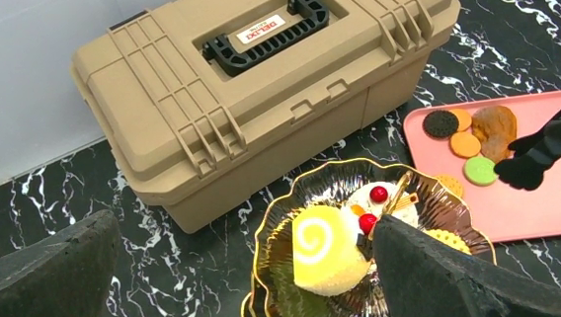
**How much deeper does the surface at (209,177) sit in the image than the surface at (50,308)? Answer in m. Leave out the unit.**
0.359

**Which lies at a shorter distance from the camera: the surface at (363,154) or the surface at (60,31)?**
surface at (60,31)

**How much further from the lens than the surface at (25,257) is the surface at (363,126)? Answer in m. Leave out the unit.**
0.566

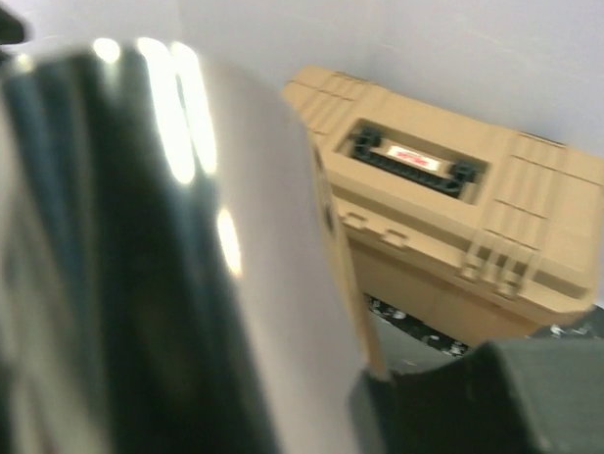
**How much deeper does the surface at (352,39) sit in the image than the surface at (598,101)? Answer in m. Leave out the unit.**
0.131

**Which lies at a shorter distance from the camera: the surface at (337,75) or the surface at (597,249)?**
surface at (597,249)

